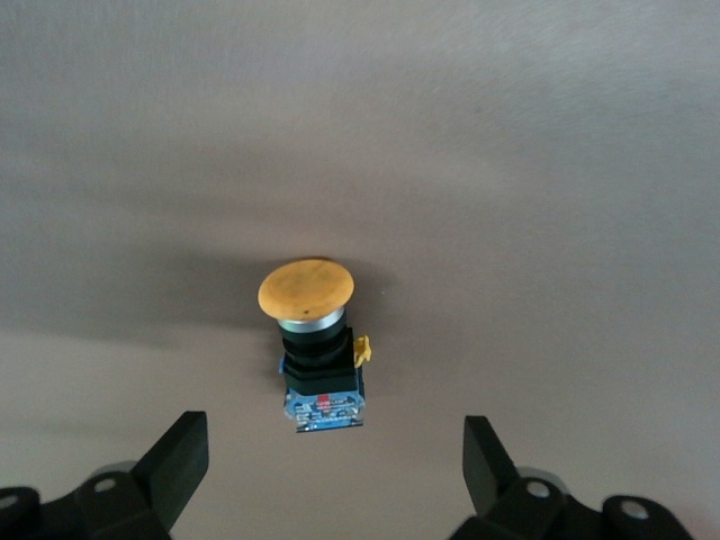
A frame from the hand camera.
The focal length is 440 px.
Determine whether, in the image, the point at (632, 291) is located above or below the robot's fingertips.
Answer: In the image, the point at (632, 291) is above the robot's fingertips.
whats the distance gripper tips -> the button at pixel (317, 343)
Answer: The fingertips are 4 cm from the button at pixel (317, 343).
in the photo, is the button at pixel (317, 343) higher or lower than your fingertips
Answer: In the photo, the button at pixel (317, 343) appears higher than the fingertips.
